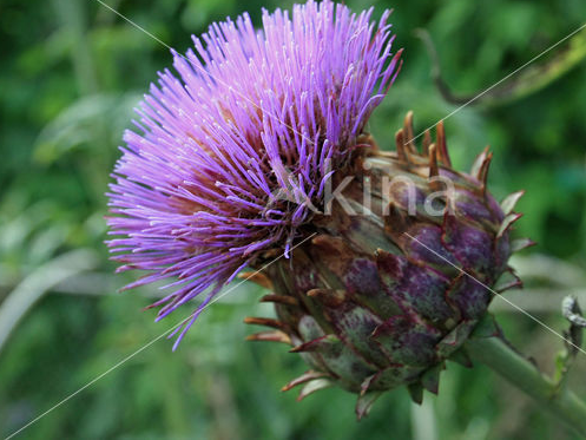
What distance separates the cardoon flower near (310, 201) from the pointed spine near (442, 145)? About 2.7 cm
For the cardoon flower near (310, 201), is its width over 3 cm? Yes
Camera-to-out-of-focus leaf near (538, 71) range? About 24.0 cm
